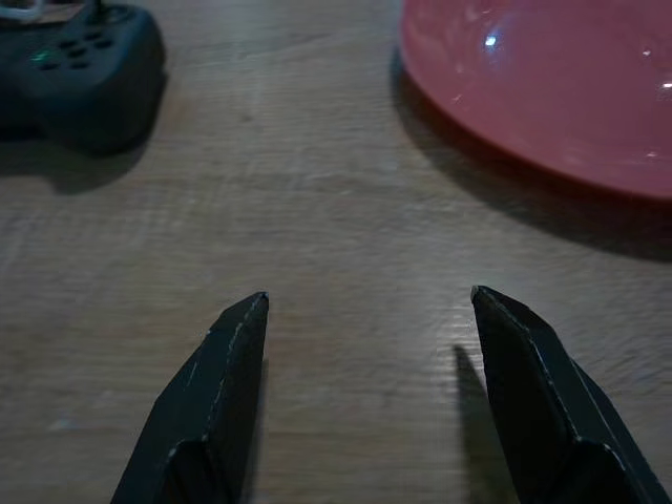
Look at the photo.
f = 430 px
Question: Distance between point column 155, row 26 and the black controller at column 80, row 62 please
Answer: 53 millimeters.

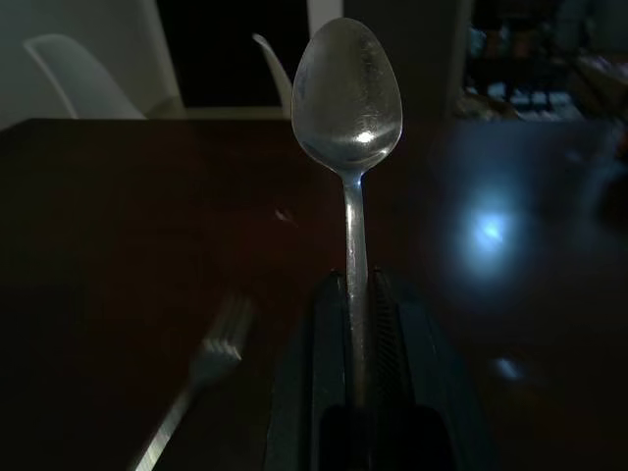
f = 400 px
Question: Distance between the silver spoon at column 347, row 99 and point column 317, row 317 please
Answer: 84 millimeters.

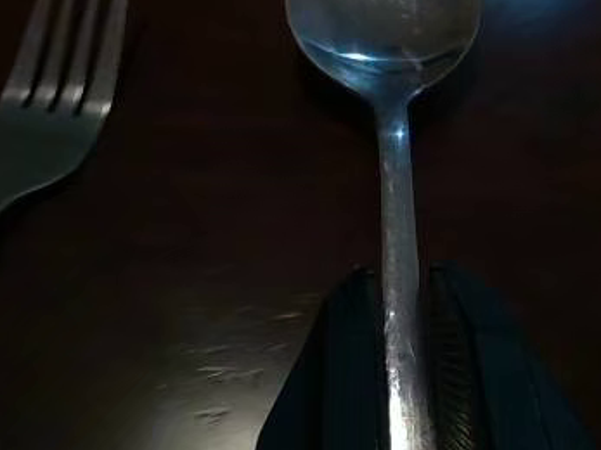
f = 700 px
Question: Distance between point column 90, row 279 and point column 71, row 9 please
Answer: 65 millimeters.

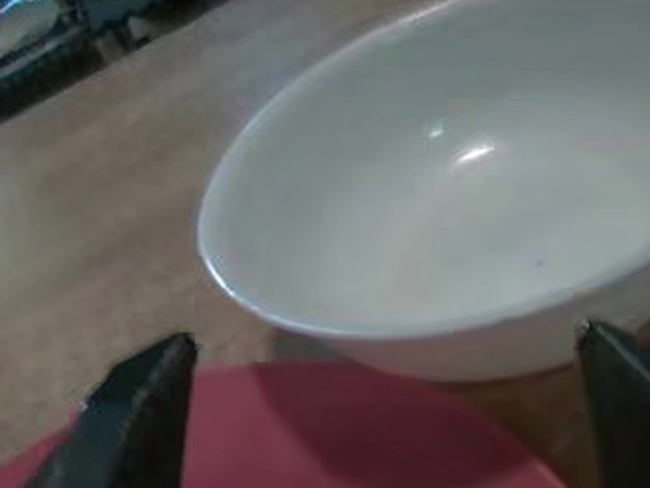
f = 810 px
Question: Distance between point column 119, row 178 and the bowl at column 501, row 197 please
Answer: 215 millimeters.

